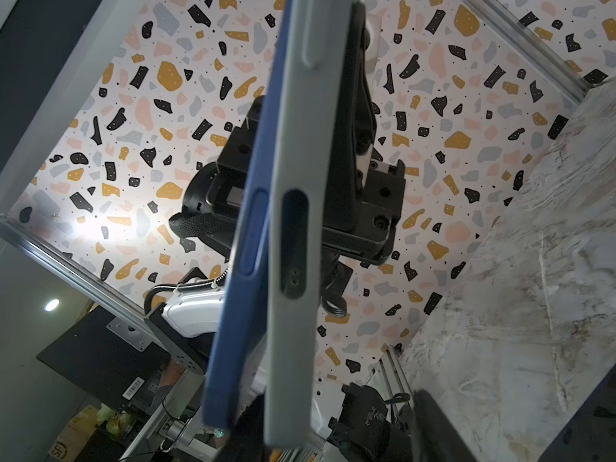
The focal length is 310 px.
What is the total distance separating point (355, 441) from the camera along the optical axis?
41.4 cm

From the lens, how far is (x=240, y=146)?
0.569 ft

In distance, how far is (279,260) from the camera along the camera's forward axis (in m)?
0.065

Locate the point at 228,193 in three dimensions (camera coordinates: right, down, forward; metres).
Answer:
(-0.041, -0.019, 0.172)

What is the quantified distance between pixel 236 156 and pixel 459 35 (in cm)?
76.0

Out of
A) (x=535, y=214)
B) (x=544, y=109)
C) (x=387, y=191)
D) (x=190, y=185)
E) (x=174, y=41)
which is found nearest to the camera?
(x=387, y=191)

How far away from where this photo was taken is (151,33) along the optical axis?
0.780 metres

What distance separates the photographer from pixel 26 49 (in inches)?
77.60

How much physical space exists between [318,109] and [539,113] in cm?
86.8

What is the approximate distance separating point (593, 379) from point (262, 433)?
0.391 metres

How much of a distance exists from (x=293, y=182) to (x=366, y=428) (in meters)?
0.462

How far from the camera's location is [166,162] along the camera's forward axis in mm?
792

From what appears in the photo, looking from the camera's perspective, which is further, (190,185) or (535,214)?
(535,214)

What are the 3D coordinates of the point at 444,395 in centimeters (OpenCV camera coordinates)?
(22.5, 25.2, 48.4)

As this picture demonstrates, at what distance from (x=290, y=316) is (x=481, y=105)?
0.817 meters

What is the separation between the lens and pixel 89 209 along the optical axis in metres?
0.809

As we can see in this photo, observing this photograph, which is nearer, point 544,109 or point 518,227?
point 518,227

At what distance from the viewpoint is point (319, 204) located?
6.4cm

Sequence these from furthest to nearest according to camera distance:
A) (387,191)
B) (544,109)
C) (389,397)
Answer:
(544,109)
(389,397)
(387,191)

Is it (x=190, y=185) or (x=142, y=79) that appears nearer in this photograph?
(x=190, y=185)

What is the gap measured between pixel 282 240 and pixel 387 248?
104 mm

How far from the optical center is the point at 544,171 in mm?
592

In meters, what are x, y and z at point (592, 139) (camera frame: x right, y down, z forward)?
(0.520, -0.157, 0.509)
